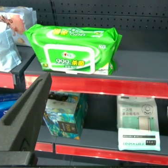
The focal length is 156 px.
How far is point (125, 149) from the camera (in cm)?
62.4
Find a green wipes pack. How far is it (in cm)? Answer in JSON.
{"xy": [74, 49], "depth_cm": 32.9}
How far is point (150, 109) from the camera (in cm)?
67.7
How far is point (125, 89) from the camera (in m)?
0.382
